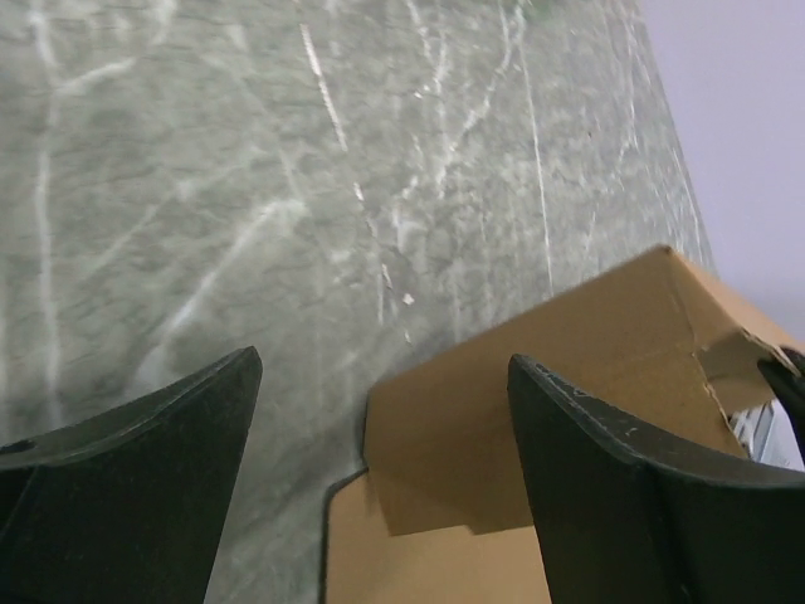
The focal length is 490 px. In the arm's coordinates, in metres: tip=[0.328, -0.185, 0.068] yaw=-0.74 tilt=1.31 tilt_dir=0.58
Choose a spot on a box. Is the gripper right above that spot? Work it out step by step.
Box: pixel (437, 487)
Going straight down, the gripper lands at: (287, 385)
Offset right in the image ≈ 0.046 m
Offset up in the image ≈ -0.037 m
Image right, in the arm's axes = (cos(yaw), sin(yaw)) = (cos(-0.74), sin(-0.74)) = (0.738, -0.674)
Image up, in the arm's axes = (-sin(yaw), cos(yaw)) = (0.674, 0.738)
Move = offset right * image right + offset up * image up = 0.046 * (0.738, -0.674) + (-0.037) * (0.674, 0.738) = (0.009, -0.058) m
Goal = tip + move = (0.328, -0.185) + (0.009, -0.058) = (0.337, -0.243) m
Distance to move = sqrt(0.009^2 + (-0.058)^2) = 0.059 m
Lined up (within 0.02 m)? 0.059 >= 0.02, so no
